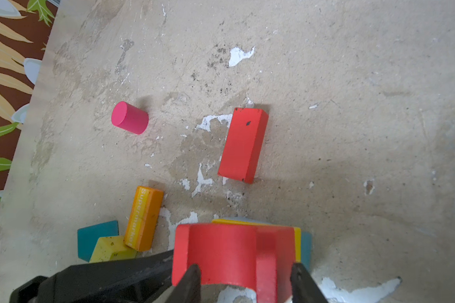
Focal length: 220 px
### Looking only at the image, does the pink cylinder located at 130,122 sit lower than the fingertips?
no

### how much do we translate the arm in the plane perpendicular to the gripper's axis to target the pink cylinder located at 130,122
left by 13.2 cm / up by 0.1 cm

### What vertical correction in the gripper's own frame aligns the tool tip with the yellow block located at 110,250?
down by 8.9 cm

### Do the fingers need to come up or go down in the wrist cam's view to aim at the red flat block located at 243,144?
up

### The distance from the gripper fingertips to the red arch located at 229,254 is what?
around 2.5 cm

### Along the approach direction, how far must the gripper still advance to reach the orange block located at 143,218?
around 10.9 cm

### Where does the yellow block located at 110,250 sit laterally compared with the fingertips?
left by 12.9 cm

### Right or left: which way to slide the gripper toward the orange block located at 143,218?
left

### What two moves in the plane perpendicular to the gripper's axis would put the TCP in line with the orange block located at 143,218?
left by 10.0 cm / down by 6.9 cm

